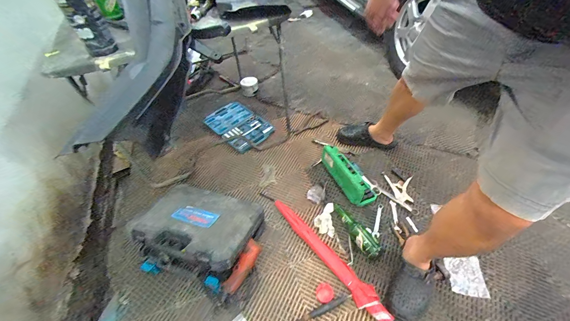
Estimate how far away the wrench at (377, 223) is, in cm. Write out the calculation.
Edge pixels: (379, 204), (375, 237)
Real size across the line of sight ≈ 13.4 cm
Size in the image = √((379 - 375)² + (237 - 204)²) = 33 px
Focal length ≈ 250 px
Depth = focal length × real size / size in the image = 250 × 13.4 / 33 = 101.5 cm
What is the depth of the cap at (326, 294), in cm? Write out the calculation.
Edge pixels: (324, 282), (324, 303)
Real size across the line of sight ≈ 7.0 cm
Size in the image = 303 - 282 = 21 px
Depth = focal length × real size / size in the image = 250 × 7.0 / 21 = 83.3 cm
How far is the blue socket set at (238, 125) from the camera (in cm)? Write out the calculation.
Edge pixels: (218, 108), (261, 143)
Real size across the line of sight ≈ 30.5 cm
Size in the image = √((261 - 218)² + (143 - 108)²) = 55 px
Depth = focal length × real size / size in the image = 250 × 30.5 / 55 = 138.6 cm
